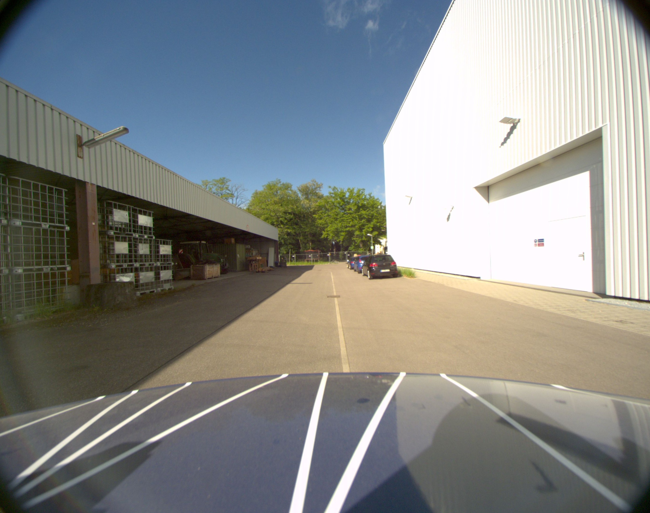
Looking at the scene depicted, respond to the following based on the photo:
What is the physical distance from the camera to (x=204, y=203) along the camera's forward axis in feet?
44.7

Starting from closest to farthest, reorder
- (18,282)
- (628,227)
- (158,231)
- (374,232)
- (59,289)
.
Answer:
(628,227) < (18,282) < (59,289) < (158,231) < (374,232)

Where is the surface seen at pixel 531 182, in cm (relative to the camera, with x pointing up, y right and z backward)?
(283, 759, -844)

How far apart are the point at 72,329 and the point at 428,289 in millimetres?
11111

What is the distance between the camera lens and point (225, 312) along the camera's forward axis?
22.3 feet

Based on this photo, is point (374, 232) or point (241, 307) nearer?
point (241, 307)

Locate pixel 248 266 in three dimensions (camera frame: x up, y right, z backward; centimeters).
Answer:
(-85, -868, -2550)

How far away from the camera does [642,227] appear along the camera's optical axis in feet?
16.5

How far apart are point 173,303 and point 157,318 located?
222 cm

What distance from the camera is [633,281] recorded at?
17.0ft

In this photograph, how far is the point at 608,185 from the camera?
18.3 ft

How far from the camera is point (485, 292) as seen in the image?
27.5 ft

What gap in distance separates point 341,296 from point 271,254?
2545 cm

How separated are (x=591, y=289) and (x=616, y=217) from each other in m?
2.34

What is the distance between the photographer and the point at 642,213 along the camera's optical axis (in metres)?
5.02

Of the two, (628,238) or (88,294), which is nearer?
(628,238)

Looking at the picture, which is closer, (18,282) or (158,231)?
(18,282)

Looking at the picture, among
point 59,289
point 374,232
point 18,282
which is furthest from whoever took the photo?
point 374,232

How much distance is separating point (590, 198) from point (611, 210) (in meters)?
1.33

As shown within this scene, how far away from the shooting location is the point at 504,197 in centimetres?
975

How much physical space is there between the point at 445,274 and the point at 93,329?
49.7 ft

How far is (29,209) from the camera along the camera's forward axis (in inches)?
225

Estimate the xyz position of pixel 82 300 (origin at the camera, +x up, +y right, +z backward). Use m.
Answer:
(-1.27, -7.45, -6.97)
